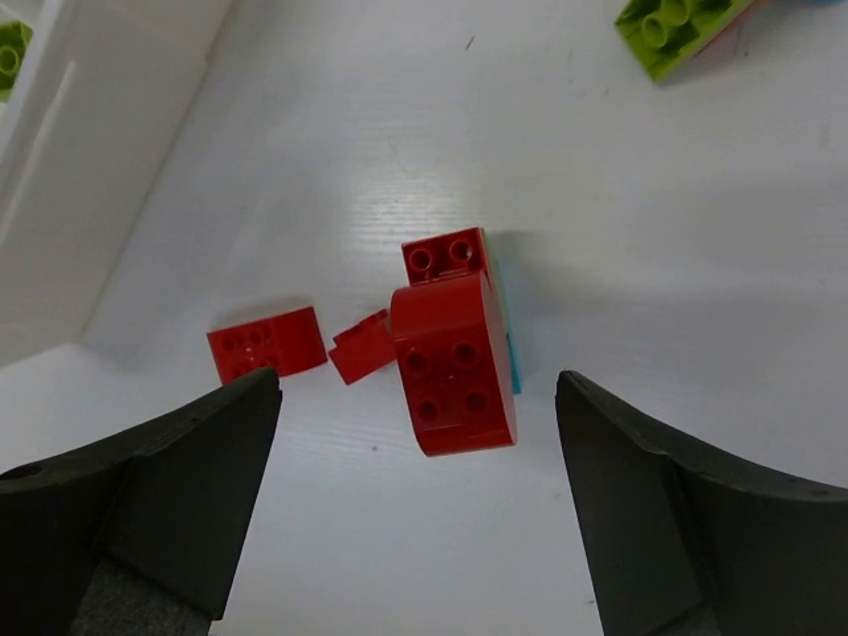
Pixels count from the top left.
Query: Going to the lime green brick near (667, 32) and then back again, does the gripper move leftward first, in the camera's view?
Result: no
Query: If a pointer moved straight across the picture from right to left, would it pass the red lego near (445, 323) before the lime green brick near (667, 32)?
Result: no
